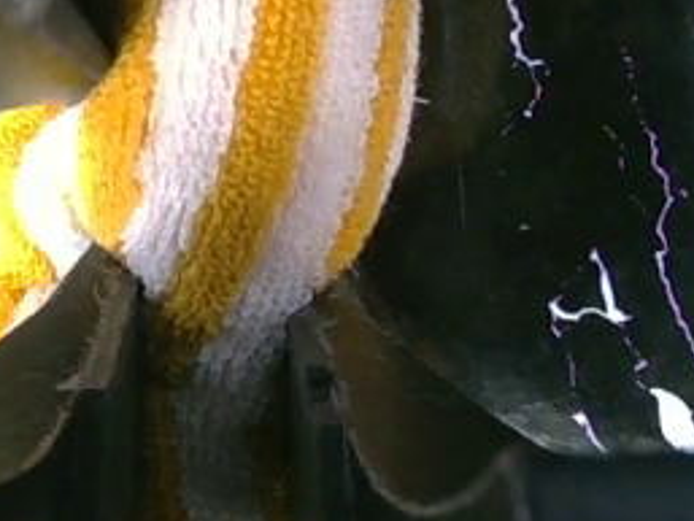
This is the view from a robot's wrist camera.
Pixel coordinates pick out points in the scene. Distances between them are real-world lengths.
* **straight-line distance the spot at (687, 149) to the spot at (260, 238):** 63 millimetres
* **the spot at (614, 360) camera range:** 156 millimetres
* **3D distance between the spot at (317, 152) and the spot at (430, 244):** 48 millimetres
